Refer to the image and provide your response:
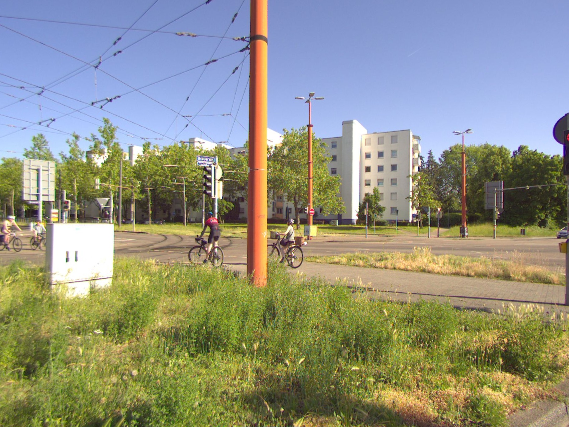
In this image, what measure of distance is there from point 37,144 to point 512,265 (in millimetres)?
63216

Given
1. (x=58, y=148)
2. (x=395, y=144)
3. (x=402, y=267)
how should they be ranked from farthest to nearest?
(x=395, y=144) > (x=58, y=148) > (x=402, y=267)

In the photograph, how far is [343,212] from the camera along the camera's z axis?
7137cm

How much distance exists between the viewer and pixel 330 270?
1049 cm

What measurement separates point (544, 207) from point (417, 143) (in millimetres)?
24779

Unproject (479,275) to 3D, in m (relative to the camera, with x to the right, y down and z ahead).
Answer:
(5.56, 1.69, 10.10)

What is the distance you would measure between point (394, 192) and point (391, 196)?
3.34 ft

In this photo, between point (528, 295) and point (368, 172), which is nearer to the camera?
point (528, 295)

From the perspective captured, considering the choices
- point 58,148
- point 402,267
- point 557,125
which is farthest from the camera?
point 58,148

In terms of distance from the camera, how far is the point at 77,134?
50.0 m

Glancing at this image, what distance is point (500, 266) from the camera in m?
10.6

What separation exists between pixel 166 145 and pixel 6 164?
27433 mm

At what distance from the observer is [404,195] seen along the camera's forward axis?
59.9 m

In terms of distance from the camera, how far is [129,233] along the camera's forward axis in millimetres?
33444

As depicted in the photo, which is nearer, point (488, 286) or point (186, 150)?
point (488, 286)

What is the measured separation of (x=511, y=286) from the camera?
27.0 ft

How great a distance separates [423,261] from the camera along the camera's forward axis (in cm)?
1191

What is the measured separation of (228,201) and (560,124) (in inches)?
2769

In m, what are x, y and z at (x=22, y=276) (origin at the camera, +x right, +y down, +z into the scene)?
(-4.66, 1.08, 6.12)

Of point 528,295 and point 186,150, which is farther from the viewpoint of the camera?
point 186,150

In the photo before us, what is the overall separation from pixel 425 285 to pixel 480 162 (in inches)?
3224

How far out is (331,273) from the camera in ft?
32.2

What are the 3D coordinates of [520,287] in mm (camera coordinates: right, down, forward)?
(5399, 1632, 8135)
